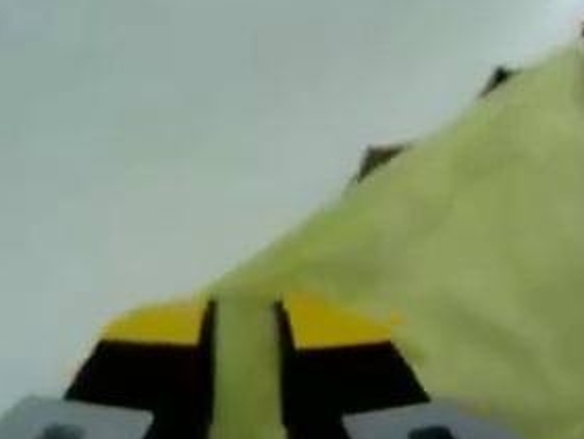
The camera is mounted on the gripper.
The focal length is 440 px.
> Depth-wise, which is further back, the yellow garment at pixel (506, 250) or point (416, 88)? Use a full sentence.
As for the yellow garment at pixel (506, 250) and point (416, 88), the farther away is point (416, 88).
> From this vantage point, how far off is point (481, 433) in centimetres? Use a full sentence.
The distance from the camera to point (481, 433) is 7 centimetres.
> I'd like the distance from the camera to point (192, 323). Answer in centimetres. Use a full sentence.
The picture puts point (192, 323) at a depth of 10 centimetres.
